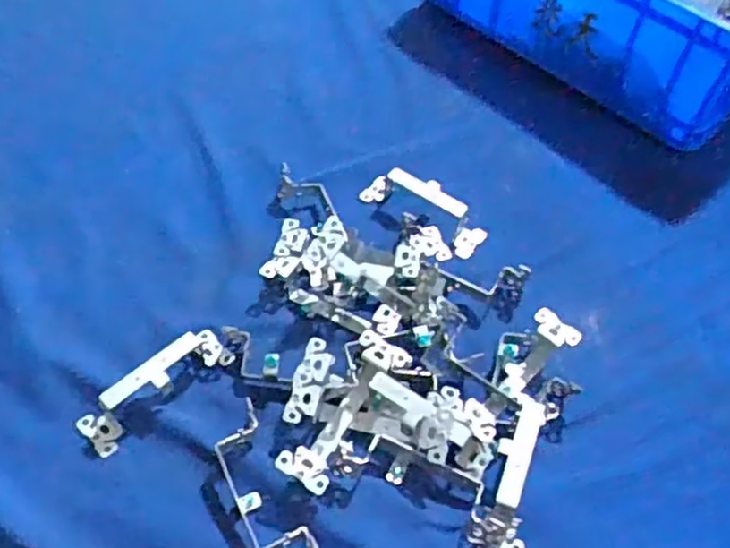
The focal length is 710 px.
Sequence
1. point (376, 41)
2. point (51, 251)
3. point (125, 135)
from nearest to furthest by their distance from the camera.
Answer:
point (51, 251) < point (125, 135) < point (376, 41)

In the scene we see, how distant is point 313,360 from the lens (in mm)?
456

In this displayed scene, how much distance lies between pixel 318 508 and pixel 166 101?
412 mm

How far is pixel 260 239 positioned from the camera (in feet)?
1.82

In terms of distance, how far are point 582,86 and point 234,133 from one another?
32.5 cm

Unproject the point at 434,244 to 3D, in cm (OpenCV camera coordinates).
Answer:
(5.1, -2.1, 51.9)

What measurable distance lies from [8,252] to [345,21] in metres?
0.40

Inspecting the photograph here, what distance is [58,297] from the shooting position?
1.672ft

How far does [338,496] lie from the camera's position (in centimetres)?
43.1

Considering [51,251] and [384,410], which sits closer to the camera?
[384,410]

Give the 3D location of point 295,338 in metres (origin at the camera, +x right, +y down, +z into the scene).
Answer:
(-0.049, 0.045, 0.502)

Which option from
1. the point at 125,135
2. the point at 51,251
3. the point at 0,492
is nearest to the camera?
the point at 0,492

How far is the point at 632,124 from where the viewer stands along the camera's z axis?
64.3cm

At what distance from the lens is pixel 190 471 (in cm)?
43.9

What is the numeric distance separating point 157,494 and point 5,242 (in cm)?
24.7

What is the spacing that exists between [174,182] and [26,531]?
0.29 meters

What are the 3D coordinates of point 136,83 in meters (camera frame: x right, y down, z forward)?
(-0.220, -0.183, 0.679)

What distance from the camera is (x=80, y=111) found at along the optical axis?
656 millimetres

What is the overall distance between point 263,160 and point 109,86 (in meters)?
0.19

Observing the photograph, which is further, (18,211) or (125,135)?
(125,135)

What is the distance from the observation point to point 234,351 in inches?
19.15

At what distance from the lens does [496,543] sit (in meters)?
0.42
